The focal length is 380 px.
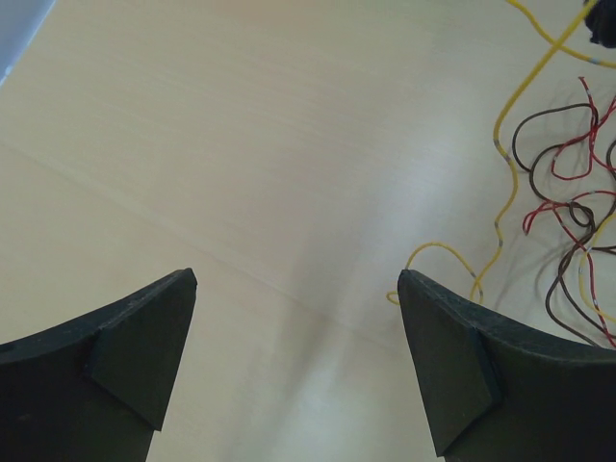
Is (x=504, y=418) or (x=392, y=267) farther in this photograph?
(x=392, y=267)

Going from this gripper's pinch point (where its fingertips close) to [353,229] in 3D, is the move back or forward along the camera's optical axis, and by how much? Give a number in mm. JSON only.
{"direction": "forward", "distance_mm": 105}

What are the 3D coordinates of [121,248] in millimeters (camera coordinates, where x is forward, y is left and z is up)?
(286, 144, -9)

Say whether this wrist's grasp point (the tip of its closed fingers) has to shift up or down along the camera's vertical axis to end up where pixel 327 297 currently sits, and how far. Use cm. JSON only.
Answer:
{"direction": "down", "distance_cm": 2.4}

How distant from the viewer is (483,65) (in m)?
0.265

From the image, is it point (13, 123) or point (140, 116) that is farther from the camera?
point (13, 123)

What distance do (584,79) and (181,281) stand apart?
28.3 cm

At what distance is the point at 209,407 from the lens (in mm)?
245

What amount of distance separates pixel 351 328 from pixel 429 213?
9.1cm

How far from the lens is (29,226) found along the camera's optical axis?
1.011ft

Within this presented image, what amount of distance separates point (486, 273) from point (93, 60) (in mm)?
373

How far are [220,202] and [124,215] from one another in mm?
81

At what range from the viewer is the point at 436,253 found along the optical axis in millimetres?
240

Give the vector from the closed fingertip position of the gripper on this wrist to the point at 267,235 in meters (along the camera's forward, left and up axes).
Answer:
(0.116, 0.025, 0.017)

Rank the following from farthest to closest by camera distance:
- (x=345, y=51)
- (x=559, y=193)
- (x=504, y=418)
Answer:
(x=345, y=51), (x=559, y=193), (x=504, y=418)

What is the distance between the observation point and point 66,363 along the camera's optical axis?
0.241 feet

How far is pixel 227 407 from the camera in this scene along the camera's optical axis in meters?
0.243

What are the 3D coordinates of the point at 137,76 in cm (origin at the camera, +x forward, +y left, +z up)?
(32.5, 15.1, 13.9)

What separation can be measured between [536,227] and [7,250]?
398 millimetres

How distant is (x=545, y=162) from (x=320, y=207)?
14.9 centimetres

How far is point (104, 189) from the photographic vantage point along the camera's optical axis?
303mm

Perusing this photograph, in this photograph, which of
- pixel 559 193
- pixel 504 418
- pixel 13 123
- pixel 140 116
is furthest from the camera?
pixel 13 123

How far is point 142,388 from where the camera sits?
105 millimetres

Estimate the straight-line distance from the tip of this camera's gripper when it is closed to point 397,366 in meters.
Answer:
0.117

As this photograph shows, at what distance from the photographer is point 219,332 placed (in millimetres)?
256

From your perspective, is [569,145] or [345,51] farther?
[345,51]

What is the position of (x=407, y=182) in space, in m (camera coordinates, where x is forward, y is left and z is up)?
(0.256, -0.066, 0.037)
